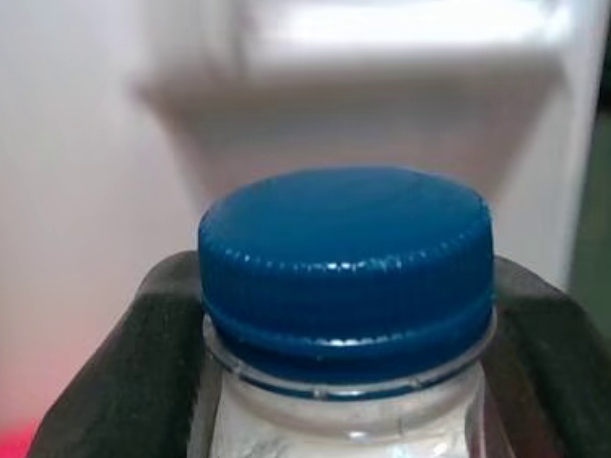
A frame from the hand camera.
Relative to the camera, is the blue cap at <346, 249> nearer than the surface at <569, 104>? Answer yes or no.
Yes.
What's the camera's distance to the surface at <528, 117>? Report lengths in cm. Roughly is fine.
About 30 cm.
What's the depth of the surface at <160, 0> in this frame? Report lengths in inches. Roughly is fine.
Estimated at 9 in.
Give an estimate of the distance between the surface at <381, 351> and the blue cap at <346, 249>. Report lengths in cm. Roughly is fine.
~1 cm
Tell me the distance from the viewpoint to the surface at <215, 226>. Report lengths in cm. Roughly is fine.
Close to 7 cm.
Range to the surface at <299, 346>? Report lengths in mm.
It's 61 mm away.
